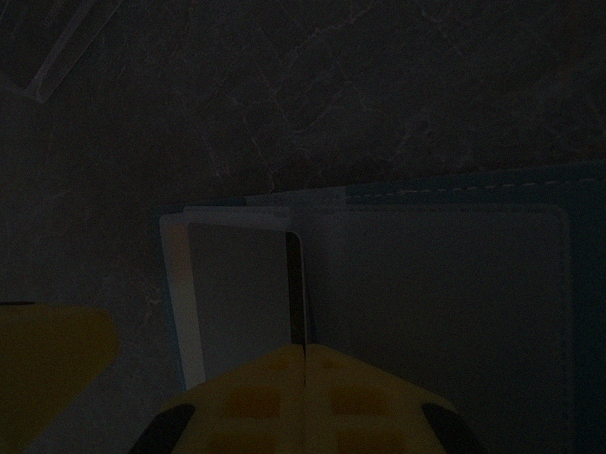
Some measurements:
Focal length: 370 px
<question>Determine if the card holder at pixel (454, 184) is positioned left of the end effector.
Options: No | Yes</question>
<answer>No</answer>
